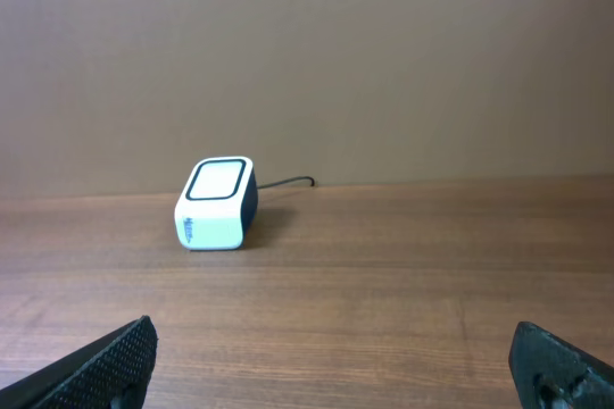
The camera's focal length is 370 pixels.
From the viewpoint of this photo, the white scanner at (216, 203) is 18.6 inches away.
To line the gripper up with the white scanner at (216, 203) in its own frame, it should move 6.0 inches to the left and 4.9 inches down.
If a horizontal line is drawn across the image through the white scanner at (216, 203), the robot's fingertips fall below it.
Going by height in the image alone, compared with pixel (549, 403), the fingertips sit higher.
